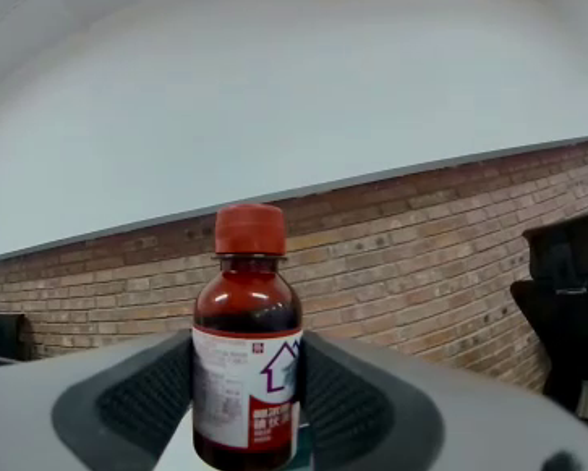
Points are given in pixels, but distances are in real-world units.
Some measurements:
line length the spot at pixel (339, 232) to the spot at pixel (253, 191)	36.4 centimeters
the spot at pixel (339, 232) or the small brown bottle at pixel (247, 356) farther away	The spot at pixel (339, 232)
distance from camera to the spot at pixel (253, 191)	82.5 centimeters
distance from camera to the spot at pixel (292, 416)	10.3 centimeters
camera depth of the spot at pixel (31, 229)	77.5 centimeters
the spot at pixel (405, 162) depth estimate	85.8 centimeters
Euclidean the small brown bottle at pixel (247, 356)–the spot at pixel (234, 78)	111.7 centimeters
